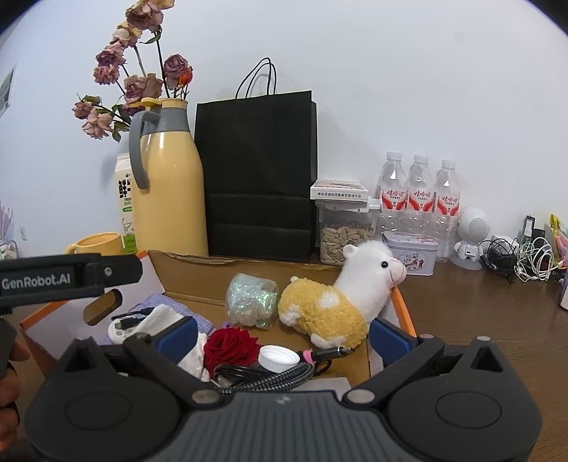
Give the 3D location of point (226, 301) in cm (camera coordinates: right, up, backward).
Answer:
(-6.6, -5.1, -29.5)

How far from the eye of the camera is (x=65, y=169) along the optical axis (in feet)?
2.42

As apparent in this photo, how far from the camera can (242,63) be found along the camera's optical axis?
0.51 m

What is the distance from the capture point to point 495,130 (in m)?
0.42

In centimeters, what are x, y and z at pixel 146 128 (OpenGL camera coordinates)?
(-23.2, 21.5, -36.3)

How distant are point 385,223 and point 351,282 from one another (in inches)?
12.69

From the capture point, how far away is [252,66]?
51.2cm

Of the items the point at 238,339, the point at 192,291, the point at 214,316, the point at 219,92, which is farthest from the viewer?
the point at 219,92

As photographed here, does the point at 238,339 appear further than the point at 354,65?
No

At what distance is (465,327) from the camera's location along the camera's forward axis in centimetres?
28.7

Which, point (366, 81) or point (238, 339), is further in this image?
point (366, 81)

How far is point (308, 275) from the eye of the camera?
1.016 feet

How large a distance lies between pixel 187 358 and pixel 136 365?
0.15 meters

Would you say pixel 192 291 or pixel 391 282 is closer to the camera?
pixel 391 282

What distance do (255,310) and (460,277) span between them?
1.376 feet

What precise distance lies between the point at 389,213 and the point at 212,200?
367 mm

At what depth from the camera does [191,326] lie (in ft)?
0.40

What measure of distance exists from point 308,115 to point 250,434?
0.48 m

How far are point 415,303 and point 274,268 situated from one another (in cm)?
21.8

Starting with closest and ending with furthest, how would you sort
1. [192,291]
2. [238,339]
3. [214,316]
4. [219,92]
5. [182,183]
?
1. [238,339]
2. [214,316]
3. [192,291]
4. [182,183]
5. [219,92]

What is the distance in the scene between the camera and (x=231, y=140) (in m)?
0.48

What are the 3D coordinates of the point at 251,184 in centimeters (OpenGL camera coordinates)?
(-6.3, 13.9, -49.9)

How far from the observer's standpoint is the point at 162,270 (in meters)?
0.35
